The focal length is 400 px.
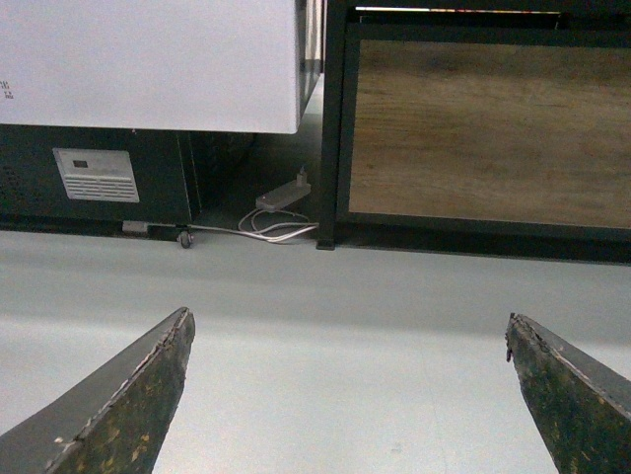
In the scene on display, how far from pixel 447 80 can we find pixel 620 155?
44.4 centimetres

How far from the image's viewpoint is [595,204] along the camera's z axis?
37.52 inches

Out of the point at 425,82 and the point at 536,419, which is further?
the point at 425,82

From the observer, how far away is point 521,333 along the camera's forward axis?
9.4cm

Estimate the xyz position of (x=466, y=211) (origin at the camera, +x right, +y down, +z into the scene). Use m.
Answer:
(0.382, -0.073, 0.985)

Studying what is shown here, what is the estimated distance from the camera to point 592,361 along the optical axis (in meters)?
0.079

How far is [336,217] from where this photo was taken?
39.85 inches

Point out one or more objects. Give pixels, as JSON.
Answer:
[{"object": "white cable", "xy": [277, 230]}]

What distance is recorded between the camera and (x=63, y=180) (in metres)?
1.031

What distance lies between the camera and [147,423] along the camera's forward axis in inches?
3.06

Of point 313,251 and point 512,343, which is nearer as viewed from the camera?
point 512,343

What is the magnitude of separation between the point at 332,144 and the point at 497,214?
17.81 inches

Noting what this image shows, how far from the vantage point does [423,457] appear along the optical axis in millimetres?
623

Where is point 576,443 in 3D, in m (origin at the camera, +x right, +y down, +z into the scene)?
(0.052, 0.040, 0.077)

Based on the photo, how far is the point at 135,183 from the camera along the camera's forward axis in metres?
1.022

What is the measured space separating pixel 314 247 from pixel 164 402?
3.398 ft

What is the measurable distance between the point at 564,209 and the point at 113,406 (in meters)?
1.114

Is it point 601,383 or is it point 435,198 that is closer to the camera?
point 601,383
